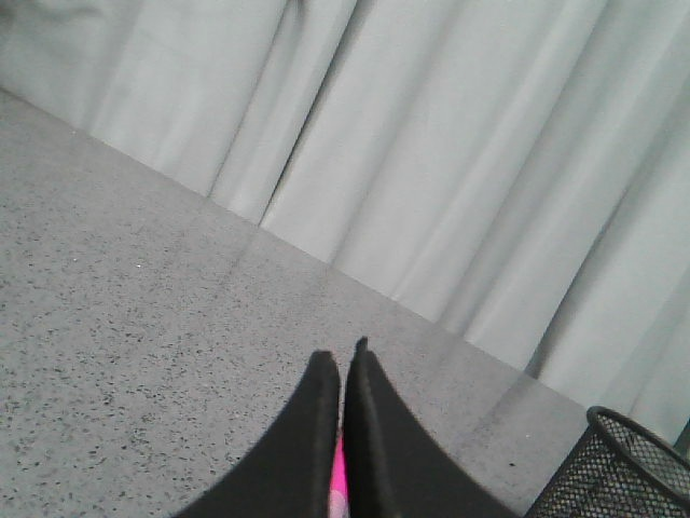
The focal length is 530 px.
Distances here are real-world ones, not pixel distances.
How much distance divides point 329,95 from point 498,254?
11.70 inches

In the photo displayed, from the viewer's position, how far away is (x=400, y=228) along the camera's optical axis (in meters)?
0.698

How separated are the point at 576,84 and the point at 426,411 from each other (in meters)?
0.457

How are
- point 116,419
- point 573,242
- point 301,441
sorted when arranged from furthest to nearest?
point 573,242 → point 116,419 → point 301,441

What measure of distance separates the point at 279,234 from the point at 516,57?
0.363 metres

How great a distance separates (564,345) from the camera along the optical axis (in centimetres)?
70.6

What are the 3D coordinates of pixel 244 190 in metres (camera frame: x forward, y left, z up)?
(0.668, 0.128, 0.059)

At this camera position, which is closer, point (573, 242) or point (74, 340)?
point (74, 340)

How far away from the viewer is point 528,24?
64.3cm

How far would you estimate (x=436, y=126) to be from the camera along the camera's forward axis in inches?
26.87

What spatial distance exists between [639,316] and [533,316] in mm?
129

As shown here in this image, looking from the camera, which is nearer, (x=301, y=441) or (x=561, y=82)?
(x=301, y=441)

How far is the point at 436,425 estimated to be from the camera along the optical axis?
421 mm

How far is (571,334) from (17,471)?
65.4 centimetres

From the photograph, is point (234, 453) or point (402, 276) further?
point (402, 276)

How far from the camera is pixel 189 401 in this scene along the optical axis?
0.292 meters

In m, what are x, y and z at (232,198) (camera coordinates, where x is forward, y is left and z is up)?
(0.676, 0.144, 0.050)

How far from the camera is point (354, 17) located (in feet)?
2.089

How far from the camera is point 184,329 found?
1.169 feet

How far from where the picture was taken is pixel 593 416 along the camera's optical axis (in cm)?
31.0

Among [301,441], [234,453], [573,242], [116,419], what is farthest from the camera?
[573,242]

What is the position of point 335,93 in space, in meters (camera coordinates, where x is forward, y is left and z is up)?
(0.637, 0.012, 0.173)

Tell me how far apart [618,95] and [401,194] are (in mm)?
280
